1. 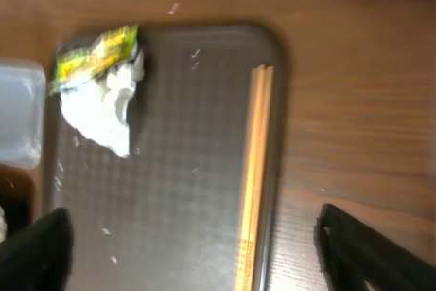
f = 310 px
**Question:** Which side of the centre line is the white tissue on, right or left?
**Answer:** Left

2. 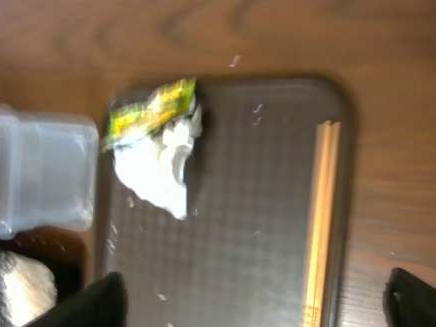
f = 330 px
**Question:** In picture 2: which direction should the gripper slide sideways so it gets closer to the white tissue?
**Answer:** Left

